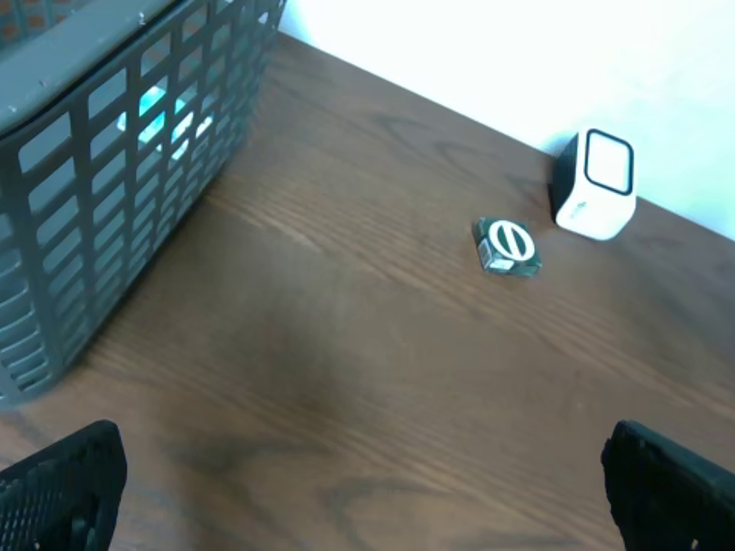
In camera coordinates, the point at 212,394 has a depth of 0.38 meters.
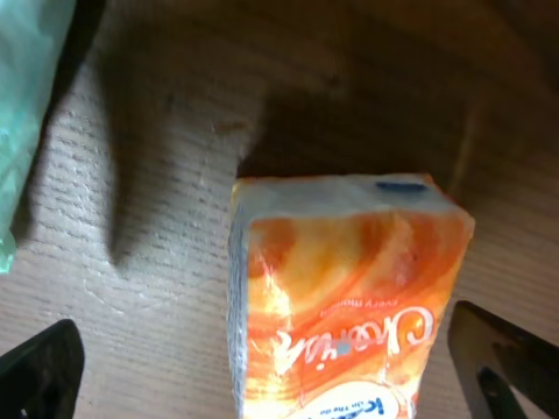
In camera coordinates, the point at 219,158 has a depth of 0.10 meters.
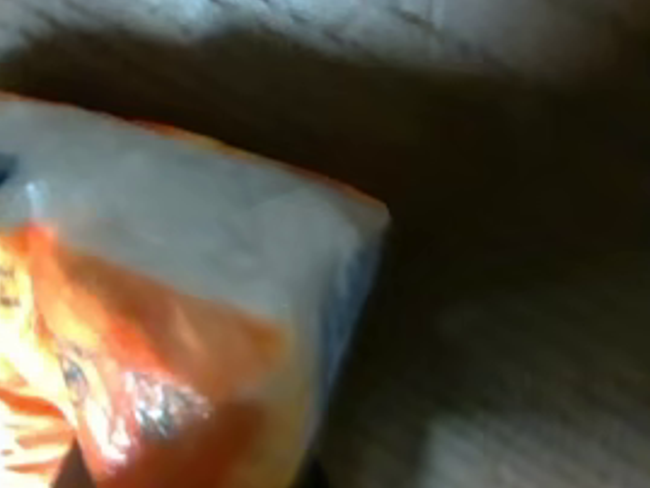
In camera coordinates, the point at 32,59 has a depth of 0.08 meters.
